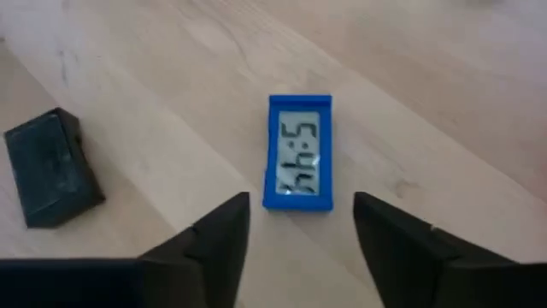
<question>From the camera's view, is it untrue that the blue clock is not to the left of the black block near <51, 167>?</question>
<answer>No</answer>
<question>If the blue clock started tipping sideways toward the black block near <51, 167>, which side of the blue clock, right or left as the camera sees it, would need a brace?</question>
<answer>Left</answer>
